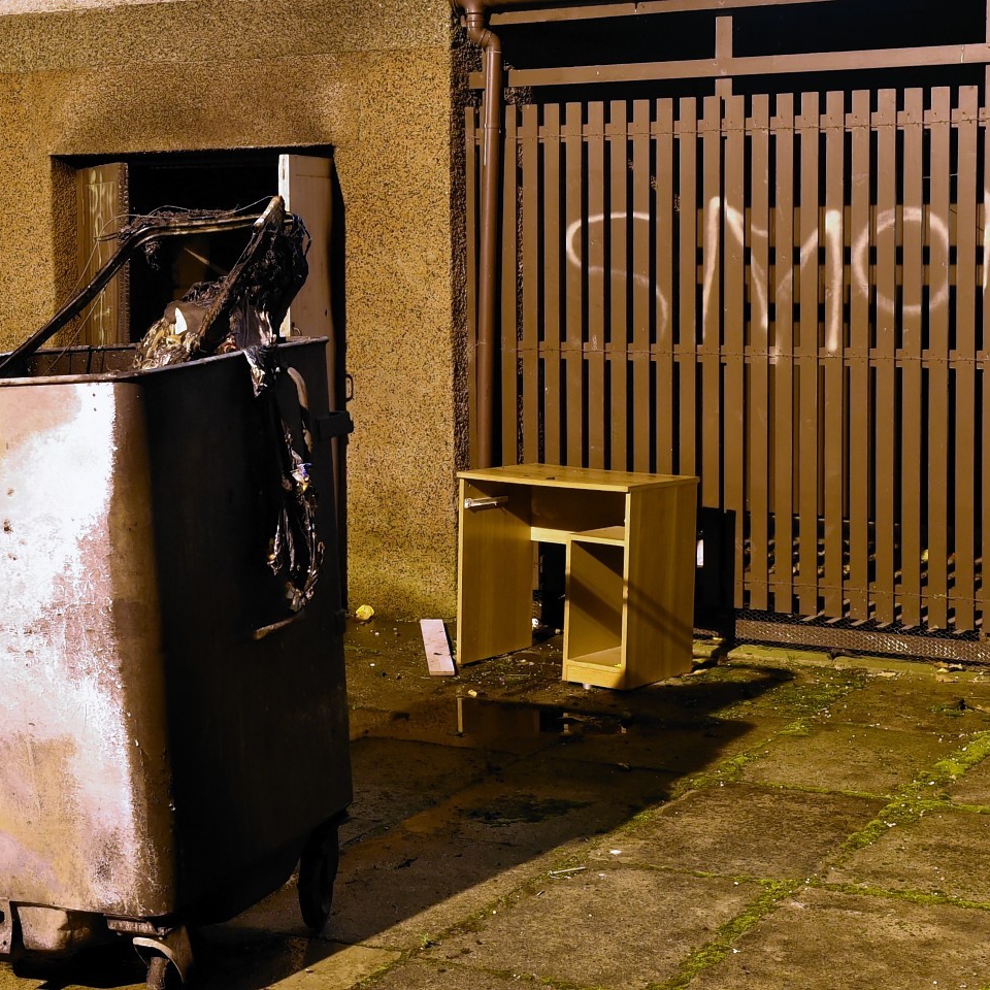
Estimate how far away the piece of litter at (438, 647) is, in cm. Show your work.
Edges: (432, 618), (443, 677)
True span ~ 26.9 cm
Apparent span = sqrt((443 - 432)**2 + (677 - 618)**2) = 60 px
Focal length ~ 1780 px
Distance = focal length * true span / apparent span = 1780 * 26.9 / 60 = 798.0 cm
